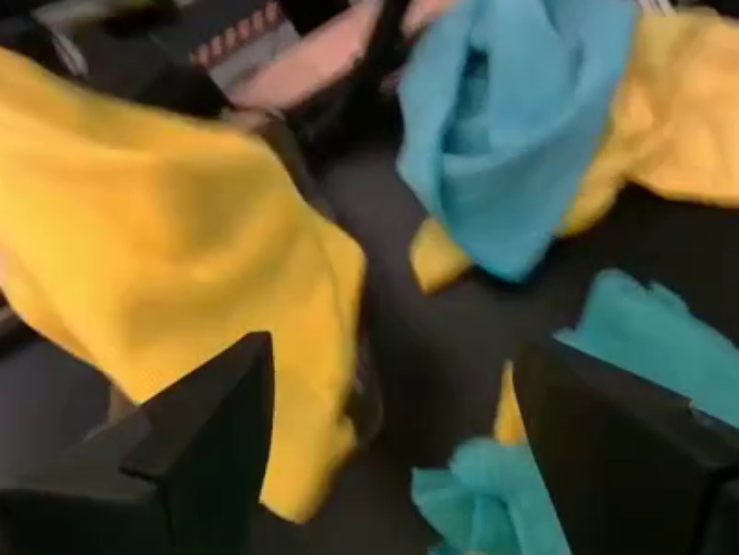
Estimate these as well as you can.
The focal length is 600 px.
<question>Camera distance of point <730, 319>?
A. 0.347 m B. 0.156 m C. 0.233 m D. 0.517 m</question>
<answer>A.</answer>
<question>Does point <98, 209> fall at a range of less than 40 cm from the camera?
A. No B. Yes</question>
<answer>B.</answer>
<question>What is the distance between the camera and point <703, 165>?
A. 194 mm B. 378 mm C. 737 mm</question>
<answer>B.</answer>
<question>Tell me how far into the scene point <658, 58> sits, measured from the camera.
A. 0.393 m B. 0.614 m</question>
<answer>A.</answer>
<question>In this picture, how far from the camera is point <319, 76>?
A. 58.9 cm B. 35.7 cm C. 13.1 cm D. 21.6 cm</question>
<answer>A.</answer>
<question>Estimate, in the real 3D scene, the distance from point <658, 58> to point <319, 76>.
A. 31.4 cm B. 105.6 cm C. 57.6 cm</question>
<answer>A.</answer>
